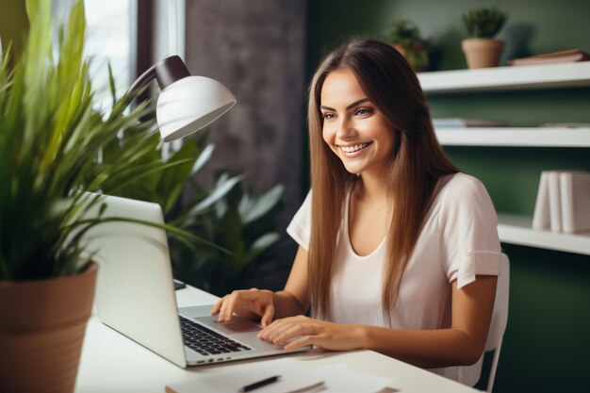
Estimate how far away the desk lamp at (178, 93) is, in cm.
132.1
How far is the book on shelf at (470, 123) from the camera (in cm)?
280.3
